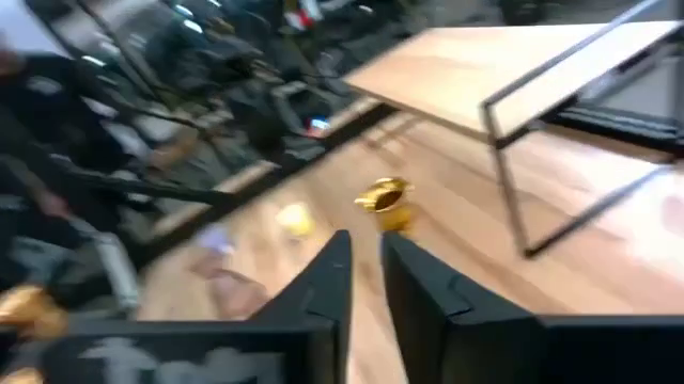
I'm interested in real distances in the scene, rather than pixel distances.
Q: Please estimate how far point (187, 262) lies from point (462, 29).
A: 63.0 centimeters
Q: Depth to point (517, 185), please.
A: 43.8 centimeters
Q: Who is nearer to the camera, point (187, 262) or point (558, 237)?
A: point (558, 237)
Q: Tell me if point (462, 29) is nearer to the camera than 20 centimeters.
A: no
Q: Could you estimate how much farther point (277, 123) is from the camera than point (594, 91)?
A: 24.3 centimeters
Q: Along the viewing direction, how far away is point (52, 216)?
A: 64.8 centimeters
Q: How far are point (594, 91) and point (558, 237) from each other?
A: 14.7 centimeters
